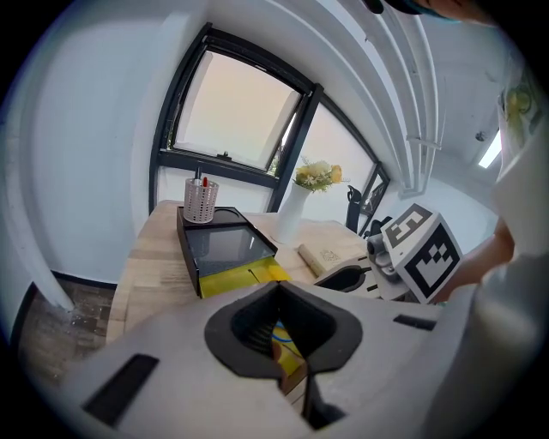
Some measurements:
What distance separates the surface at (347, 155) from the surface at (228, 223)?
A: 163 cm
B: 103 cm
=> A
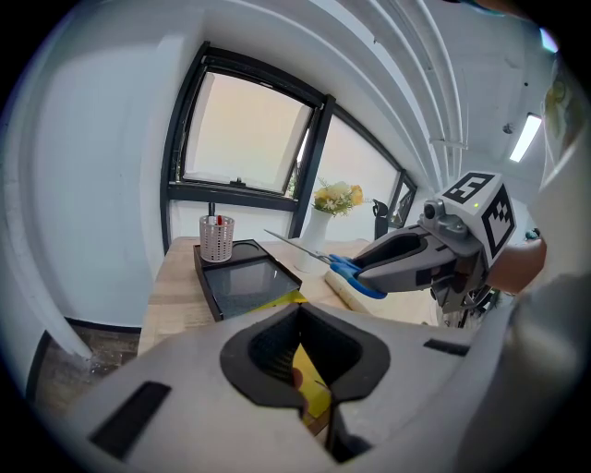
What distance separates the surface at (259, 129) from the surface at (223, 229)?
A: 92 cm
B: 179 cm
C: 25 cm
D: 48 cm
=> A
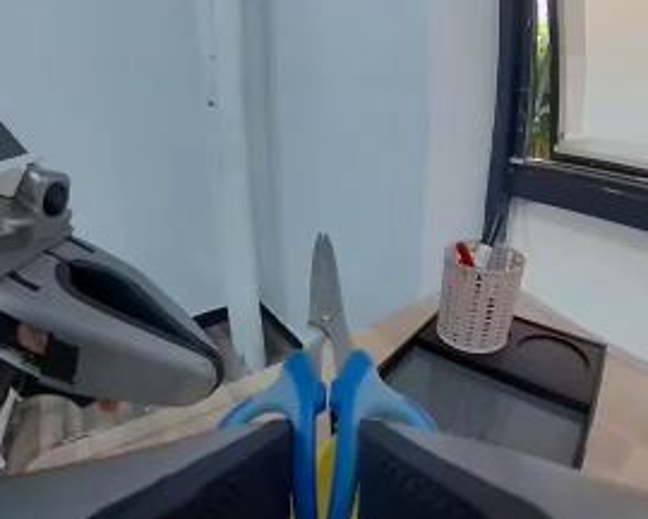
What distance separates the surface at (363, 193) from the surface at (562, 409)?
A: 139 cm
B: 73 cm
C: 38 cm
D: 264 cm
=> B
